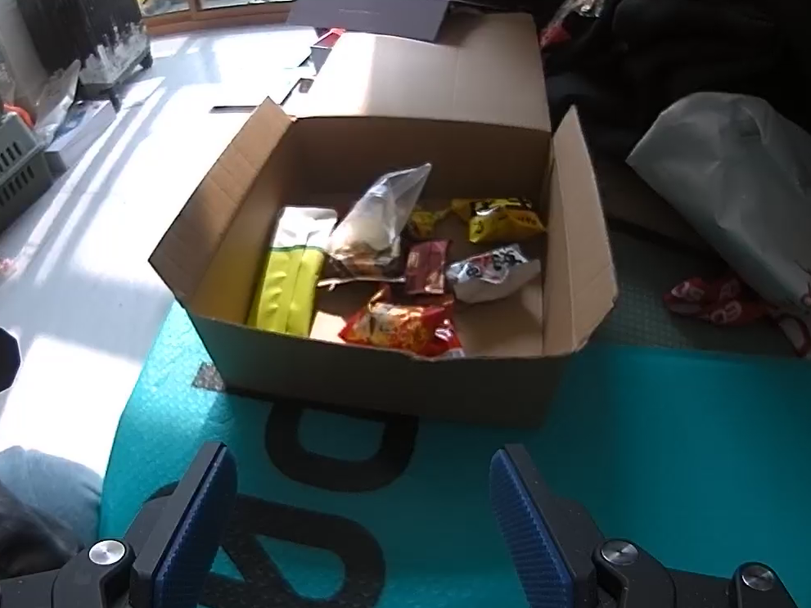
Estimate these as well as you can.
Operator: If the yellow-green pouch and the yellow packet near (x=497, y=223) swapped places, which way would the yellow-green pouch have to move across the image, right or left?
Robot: Right.
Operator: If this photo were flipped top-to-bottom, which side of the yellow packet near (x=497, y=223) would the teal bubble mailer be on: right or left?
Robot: Right.
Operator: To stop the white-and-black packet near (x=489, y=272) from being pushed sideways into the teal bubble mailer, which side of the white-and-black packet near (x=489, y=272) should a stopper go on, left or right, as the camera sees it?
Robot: Right.
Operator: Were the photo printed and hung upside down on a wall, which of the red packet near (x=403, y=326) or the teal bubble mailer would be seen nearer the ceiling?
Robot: The teal bubble mailer.
